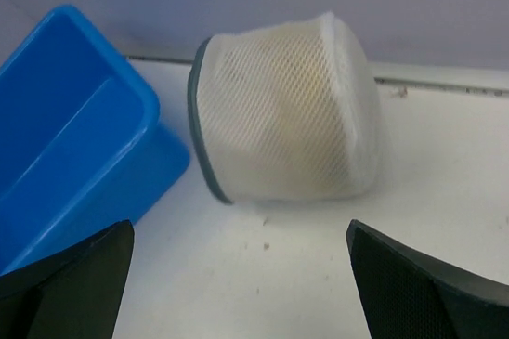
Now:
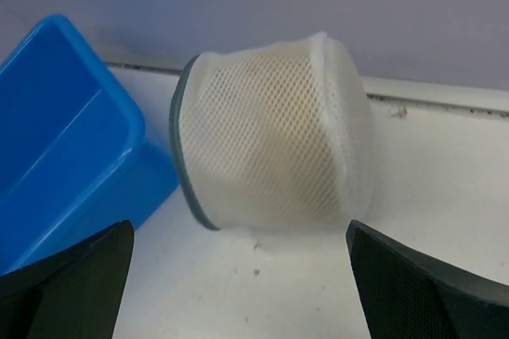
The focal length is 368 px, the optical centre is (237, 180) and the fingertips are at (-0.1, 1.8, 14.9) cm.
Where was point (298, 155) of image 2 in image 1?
[310, 124]
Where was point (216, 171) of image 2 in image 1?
[232, 142]
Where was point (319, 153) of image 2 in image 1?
[331, 121]
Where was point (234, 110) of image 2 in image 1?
[249, 84]
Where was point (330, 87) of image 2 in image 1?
[340, 59]
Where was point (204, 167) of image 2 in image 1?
[221, 139]
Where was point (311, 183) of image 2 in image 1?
[323, 151]
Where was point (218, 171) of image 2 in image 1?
[234, 142]
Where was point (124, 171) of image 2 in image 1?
[139, 150]
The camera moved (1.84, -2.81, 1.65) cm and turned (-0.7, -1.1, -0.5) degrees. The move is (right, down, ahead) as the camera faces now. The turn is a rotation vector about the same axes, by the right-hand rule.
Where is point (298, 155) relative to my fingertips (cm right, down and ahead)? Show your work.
In image 1: (310, 124)
Lens distortion: small
Without the rotation = (310, 124) rotated by (0.7, 1.1, 0.5) degrees = (318, 120)
Shift in y = 120 − 155 = -35 px
Pixels from centre = 120 − 180 = -60 px
Depth = (focal length × move down − pixels from centre × move ahead) ÷ shift = (368 × (-2.81) − (-60) × 1.65) ÷ (-35) = (-1034.08 − (-99)) ÷ (-35) = -935.08 ÷ (-35) = 26.7 cm
Right of the camera = (x − centre x) × depth ÷ focal length = (298 − 237) × 26.7 ÷ 368 = 4.4 cm
Down from the camera = (y − centre y) × depth ÷ focal length = (155 − 180) × 26.7 ÷ 368 = -1.8 cm
From the fingertips = (right, down, depth) − fingertips = (4.4, -1.8, 26.7) − (-0.1, 1.8, 14.9) = (4.5, -3.6, 11.8) cm
If I closed now, would that point be between the fingertips? no
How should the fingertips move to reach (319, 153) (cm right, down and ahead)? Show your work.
In image 1: (331, 121)
Lens distortion: small
Without the rotation = (331, 121) rotated by (0.7, 1.1, 0.5) degrees = (339, 117)
Shift in y = 117 − 153 = -36 px
Pixels from centre = 117 − 180 = -63 px
Depth = (focal length × move down − pixels from centre × move ahead) ÷ shift = (368 × (-2.81) − (-63) × 1.65) ÷ (-36) = (-1034.08 − (-103.95)) ÷ (-36) = -930.13 ÷ (-36) = 25.8 cm
Right of the camera = (x − centre x) × depth ÷ focal length = (319 − 237) × 25.8 ÷ 368 = 5.7 cm
Down from the camera = (y − centre y) × depth ÷ focal length = (153 − 180) × 25.8 ÷ 368 = -1.9 cm
From the fingertips = (right, down, depth) − fingertips = (5.7, -1.9, 25.8) − (-0.1, 1.8, 14.9) = (5.8, -3.7, 10.9) cm
If I closed now, would that point be between the fingertips? no
